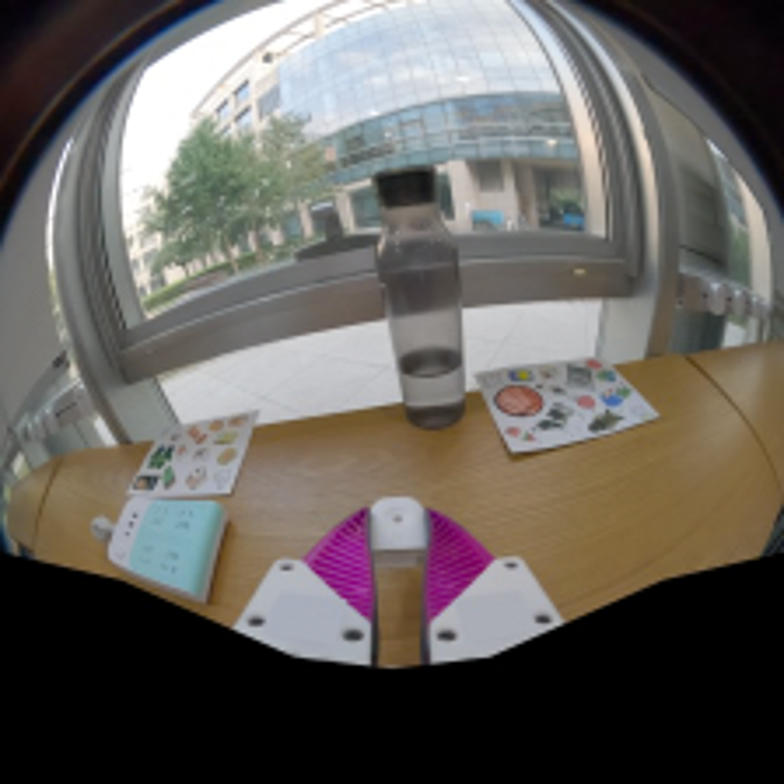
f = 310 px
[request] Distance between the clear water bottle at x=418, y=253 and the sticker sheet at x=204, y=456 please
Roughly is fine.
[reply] It comes to 35 centimetres.
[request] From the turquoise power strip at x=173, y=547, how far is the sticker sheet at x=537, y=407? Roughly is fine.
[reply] Best guess: 40 centimetres.
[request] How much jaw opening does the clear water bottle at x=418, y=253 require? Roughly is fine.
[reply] It measures about 6 centimetres.
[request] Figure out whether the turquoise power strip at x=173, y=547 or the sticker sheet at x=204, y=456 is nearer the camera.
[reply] It's the turquoise power strip.
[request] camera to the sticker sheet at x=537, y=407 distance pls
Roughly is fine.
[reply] The sticker sheet at x=537, y=407 sits about 32 centimetres away.
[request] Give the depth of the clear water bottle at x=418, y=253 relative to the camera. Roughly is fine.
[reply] 23 centimetres from the camera.
